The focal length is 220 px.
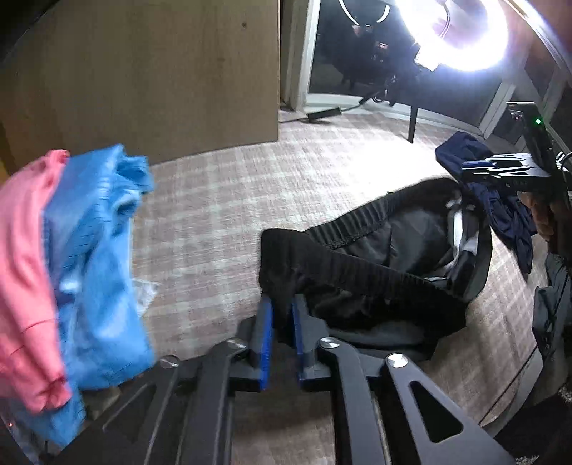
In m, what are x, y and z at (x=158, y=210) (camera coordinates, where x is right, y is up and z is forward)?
(-0.158, 0.038, 0.246)

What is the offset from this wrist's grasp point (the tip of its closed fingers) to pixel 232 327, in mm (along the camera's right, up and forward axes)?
(-47, -46, 60)

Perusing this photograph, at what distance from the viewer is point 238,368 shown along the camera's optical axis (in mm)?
70

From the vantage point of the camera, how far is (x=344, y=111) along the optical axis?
41.3cm

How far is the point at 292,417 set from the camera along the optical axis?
0.152 metres

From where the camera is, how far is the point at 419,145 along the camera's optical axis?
0.396 meters

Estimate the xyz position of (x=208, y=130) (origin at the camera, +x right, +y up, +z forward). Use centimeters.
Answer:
(-10.9, 16.1, 27.9)

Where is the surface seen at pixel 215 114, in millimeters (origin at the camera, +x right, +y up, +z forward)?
(-96, 178, 266)

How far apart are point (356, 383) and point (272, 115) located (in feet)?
1.102

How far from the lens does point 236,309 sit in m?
0.199

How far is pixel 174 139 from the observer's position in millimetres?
270

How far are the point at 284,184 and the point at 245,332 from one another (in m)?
0.224

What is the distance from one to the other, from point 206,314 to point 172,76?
294mm

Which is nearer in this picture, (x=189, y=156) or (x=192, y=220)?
(x=192, y=220)

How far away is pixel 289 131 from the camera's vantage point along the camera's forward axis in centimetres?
34.7

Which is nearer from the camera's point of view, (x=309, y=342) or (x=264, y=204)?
(x=309, y=342)

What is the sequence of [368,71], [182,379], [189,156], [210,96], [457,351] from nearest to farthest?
[182,379] → [457,351] → [210,96] → [189,156] → [368,71]

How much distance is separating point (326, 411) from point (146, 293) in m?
0.214

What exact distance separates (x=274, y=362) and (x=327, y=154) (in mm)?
295

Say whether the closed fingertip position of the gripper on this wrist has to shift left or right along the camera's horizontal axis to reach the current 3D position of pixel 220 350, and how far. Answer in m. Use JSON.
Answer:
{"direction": "left", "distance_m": 0.024}

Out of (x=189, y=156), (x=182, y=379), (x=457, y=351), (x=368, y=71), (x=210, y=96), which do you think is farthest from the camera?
(x=368, y=71)

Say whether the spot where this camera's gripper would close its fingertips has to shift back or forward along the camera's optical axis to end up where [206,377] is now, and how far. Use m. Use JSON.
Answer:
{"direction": "back", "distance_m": 0.071}

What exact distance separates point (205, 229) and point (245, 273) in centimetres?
7.1

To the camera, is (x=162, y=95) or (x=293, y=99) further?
(x=293, y=99)

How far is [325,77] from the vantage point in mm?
382

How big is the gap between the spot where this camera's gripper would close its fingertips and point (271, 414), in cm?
12.5

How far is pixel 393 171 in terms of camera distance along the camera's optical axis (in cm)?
32.5
